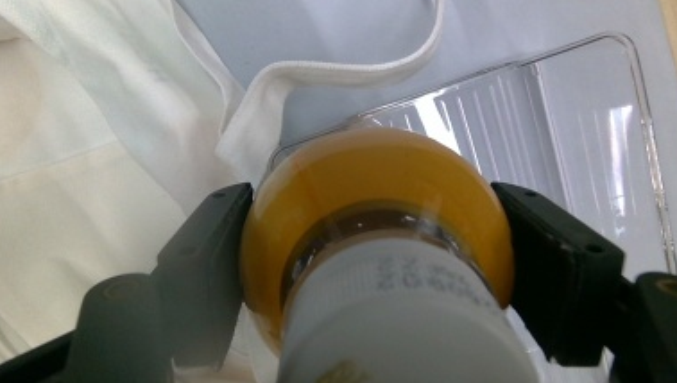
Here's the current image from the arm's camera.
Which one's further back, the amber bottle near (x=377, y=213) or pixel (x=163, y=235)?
Pixel (x=163, y=235).
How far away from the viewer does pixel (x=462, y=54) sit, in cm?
22.8 cm.
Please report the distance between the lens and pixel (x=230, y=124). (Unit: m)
0.161 m.
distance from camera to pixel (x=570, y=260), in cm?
7.2 cm.
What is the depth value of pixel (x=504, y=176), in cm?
24.5 cm.
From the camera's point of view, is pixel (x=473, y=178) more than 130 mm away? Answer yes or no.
No.
